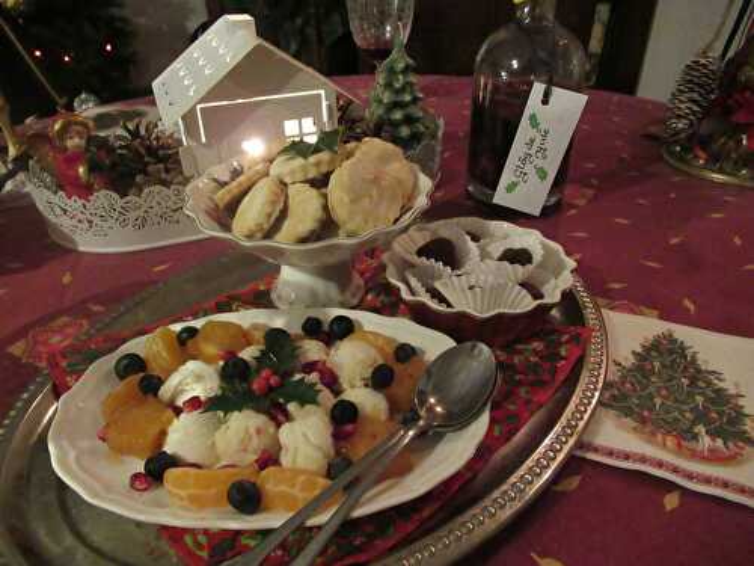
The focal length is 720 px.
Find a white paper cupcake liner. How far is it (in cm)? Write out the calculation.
Location: (484, 295)
Edges: (435, 286), (533, 302)
Size in the image = √((533 - 435)² + (302 - 286)²) = 99 px
Physical size ≈ 7.0 cm
Distance from the camera = focal length · physical size / size in the image = 720 · 7.0 / 99 = 50.9 cm
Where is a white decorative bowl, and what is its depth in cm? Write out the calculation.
Location: (303, 258)
Edges: (186, 210), (391, 240)
Size in the image = √((391 - 186)² + (240 - 210)²) = 207 px
Physical size ≈ 15.2 cm
Distance from the camera = focal length · physical size / size in the image = 720 · 15.2 / 207 = 52.9 cm
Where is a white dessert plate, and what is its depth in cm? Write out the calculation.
Location: (157, 504)
Edges: (52, 453), (489, 414)
Size in the image = √((489 - 52)² + (453 - 414)²) = 439 px
Physical size ≈ 25.0 cm
Distance from the camera = focal length · physical size / size in the image = 720 · 25.0 / 439 = 41.0 cm
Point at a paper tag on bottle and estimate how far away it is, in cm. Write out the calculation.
Location: (539, 148)
Edges: (513, 209), (564, 89)
Size in the image = √((564 - 513)² + (209 - 89)²) = 130 px
Physical size ≈ 11.4 cm
Distance from the camera = focal length · physical size / size in the image = 720 · 11.4 / 130 = 63.1 cm
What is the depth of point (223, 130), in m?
0.660
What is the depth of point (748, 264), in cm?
60.2
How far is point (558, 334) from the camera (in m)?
0.506
